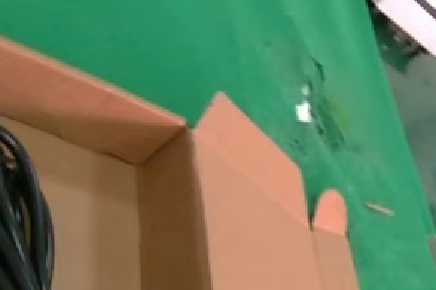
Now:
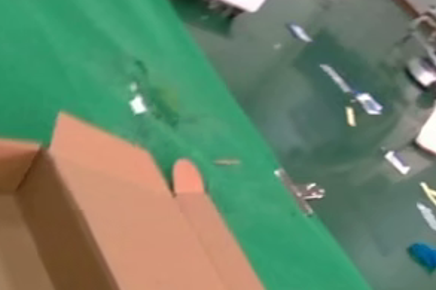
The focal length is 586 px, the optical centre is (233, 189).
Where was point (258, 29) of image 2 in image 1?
[435, 74]
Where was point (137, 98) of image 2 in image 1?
[305, 105]
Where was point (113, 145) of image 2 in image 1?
[266, 148]
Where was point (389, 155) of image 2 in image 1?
out of view
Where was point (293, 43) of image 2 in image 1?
out of view
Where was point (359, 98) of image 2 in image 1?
out of view
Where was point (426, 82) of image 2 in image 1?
out of view
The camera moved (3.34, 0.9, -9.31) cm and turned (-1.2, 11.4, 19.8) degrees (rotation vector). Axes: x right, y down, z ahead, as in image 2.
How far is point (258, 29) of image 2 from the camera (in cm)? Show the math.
Match in image 1: (435, 74)
Lens distortion: small
With the camera's turn undone = (435, 74) rotated by (1.2, -11.4, -19.8) degrees = (264, 26)
Disparity in x = 264 - 258 = 6 px, too small to triangulate
Estimated depth: about 375.2 cm
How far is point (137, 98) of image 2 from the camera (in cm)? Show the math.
Match in image 1: (305, 105)
Lens distortion: small
With the camera's turn undone = (305, 105) rotated by (1.2, -11.4, -19.8) degrees = (155, 93)
Disparity in x = 155 - 137 = 18 px
Pixels from centre = 155 - 233 = -78 px
Depth = (focal length * move right - pixels from centre * move ahead) / disparity = (586 * 3.34 - (-78) * (-9.31)) / 18 = (1957.24 - 726.18) / 18 = 1231.06 / 18 = 68.4 cm
